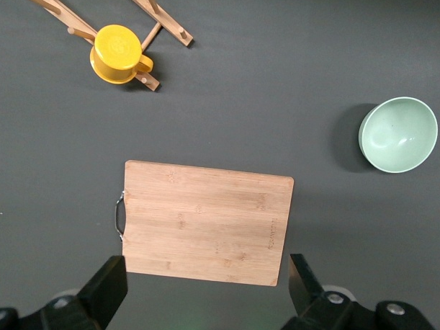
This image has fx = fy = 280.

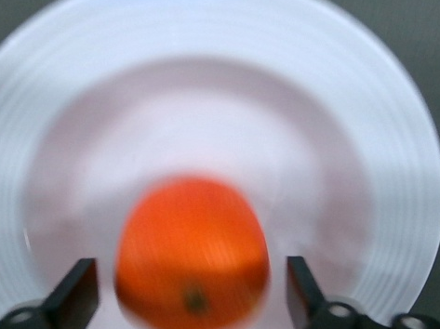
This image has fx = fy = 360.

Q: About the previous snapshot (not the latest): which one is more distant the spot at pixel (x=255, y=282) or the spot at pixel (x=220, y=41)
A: The spot at pixel (x=255, y=282)
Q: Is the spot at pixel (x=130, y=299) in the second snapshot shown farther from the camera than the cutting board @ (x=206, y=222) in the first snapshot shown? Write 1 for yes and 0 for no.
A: 0
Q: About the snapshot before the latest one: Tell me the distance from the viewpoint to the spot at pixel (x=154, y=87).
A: 51.0 cm
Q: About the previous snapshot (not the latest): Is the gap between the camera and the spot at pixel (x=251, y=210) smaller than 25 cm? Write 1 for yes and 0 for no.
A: 0
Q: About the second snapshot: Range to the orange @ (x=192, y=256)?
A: 13.8 cm
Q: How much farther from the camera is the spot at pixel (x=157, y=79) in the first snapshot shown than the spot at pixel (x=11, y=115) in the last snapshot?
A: 36.5 cm
